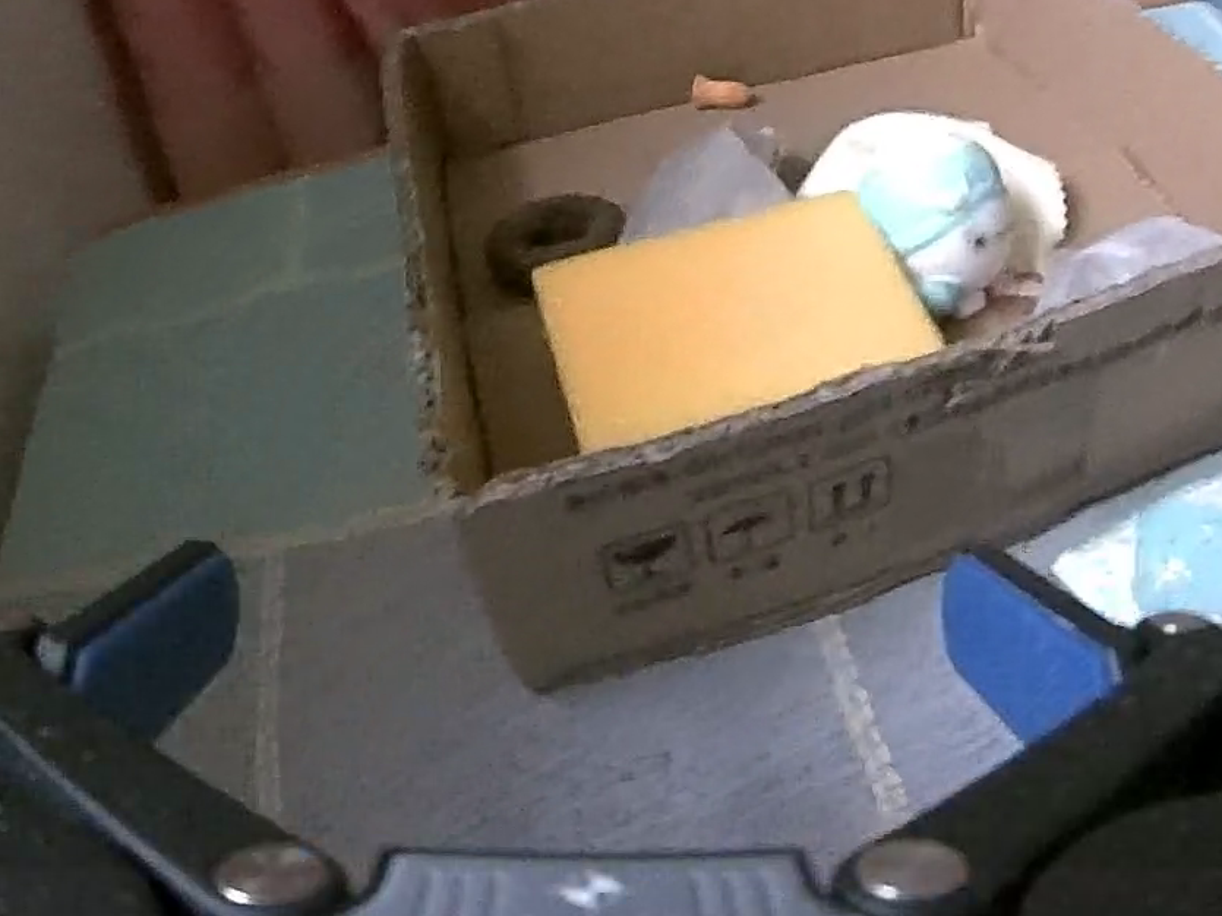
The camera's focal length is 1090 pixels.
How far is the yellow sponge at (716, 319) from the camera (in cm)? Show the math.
True size ≈ 10.3 cm
Edge pixels: (557, 362), (905, 270)
Size in the image = √((905 − 557)² + (362 − 270)²) = 360 px
Depth = focal length × true size ÷ size in the image = 1090 × 10.3 ÷ 360 = 31.2 cm
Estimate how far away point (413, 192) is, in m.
0.33
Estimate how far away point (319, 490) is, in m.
0.34
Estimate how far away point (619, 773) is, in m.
0.25
